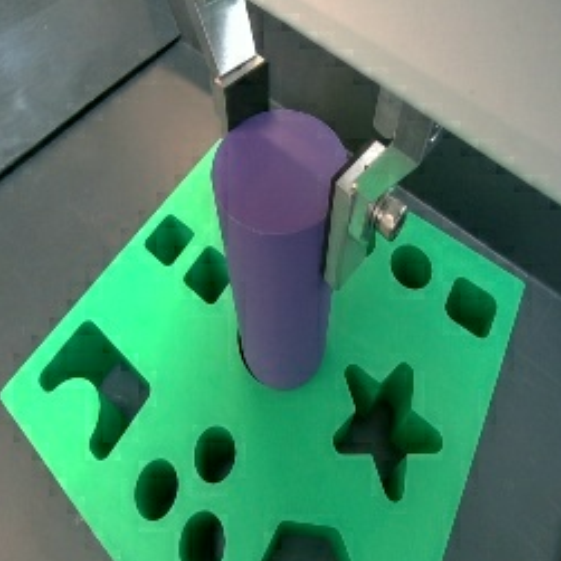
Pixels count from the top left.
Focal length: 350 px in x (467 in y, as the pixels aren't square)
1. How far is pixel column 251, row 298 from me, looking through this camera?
0.143 meters.
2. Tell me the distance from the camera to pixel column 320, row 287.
0.143 meters.
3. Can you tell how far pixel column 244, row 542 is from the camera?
0.165 meters.
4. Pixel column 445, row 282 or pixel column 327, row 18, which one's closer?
Pixel column 327, row 18.
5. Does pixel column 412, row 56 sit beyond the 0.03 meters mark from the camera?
Yes.
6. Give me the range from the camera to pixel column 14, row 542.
0.211 meters.
